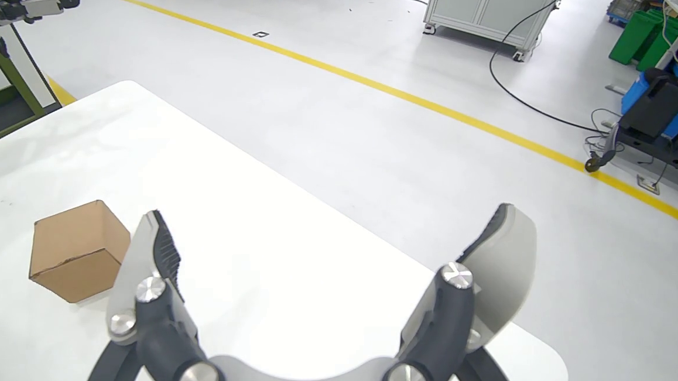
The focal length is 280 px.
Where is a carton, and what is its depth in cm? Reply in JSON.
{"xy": [76, 258], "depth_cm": 30.0}
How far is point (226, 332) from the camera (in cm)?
33.0
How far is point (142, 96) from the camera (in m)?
0.622
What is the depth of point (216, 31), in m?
2.250
